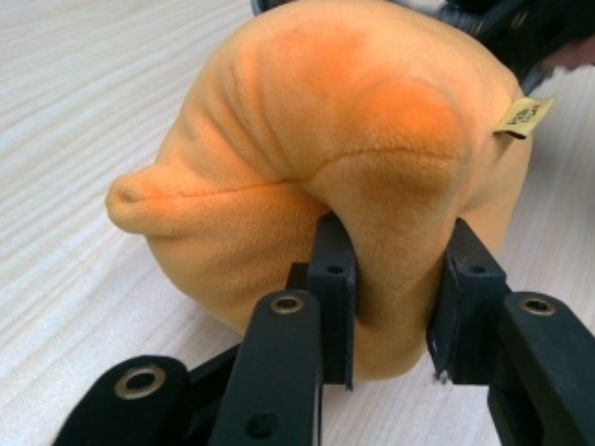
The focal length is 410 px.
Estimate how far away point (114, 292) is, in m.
0.160
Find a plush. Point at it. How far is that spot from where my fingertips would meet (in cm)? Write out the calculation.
Where the fingertips would meet: pixel (387, 249), depth ≈ 11.4 cm
Plush: pixel (348, 97), depth ≈ 9.7 cm
Ahead = object depth − fingertip depth = 9.7 − 11.4 = -1.7 cm
Right of the fingertips ≈ -1.1 cm
Down from the fingertips ≈ -3.8 cm
Distance = √(ahead² + right² + down²) = √((-1.7)² + (-1.1)² + (-3.8)²) = 4.3 cm
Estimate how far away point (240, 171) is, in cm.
9.4
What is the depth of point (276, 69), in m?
0.093
